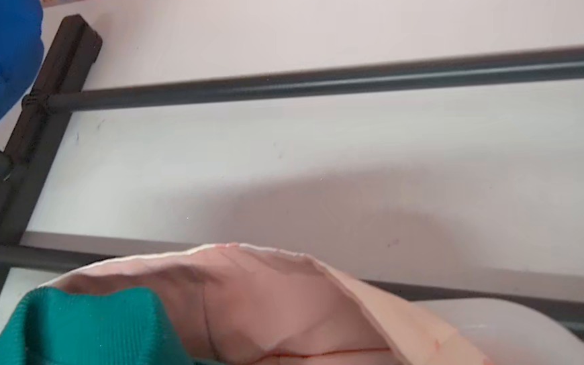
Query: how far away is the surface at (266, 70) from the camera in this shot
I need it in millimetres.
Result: 431 millimetres
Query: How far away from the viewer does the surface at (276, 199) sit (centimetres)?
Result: 36.3 centimetres
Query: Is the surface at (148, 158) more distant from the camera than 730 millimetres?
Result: no
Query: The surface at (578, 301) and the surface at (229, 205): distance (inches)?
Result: 9.3 inches
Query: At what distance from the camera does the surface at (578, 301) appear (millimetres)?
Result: 286 millimetres
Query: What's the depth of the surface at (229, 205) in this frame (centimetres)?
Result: 37.1 centimetres
